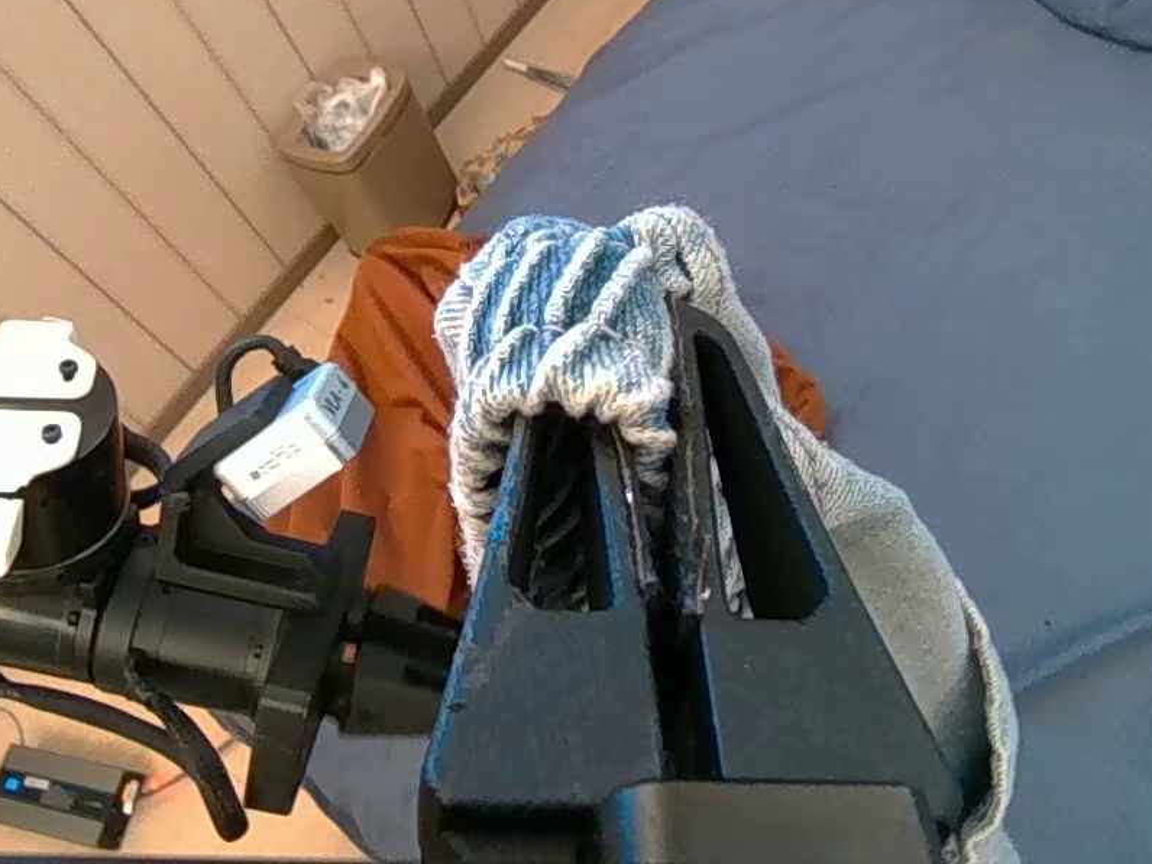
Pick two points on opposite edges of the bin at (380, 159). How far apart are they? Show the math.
Actual size ~ 25.4 cm
Endpoints: (308, 195), (433, 134)
Size in pixels = sqrt((433 - 308)**2 + (195 - 134)**2) = 139 px
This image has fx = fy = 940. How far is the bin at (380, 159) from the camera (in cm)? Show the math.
Depth = focal length * actual size / size in pixels = 940 * 25.4 / 139 = 171.8 cm
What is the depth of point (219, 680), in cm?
30.7
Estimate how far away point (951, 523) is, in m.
0.69
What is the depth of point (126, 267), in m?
1.54
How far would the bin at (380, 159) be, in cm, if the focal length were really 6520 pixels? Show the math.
Depth = focal length * actual size / size in pixels = 6520 * 25.4 / 139 = 1191.4 cm
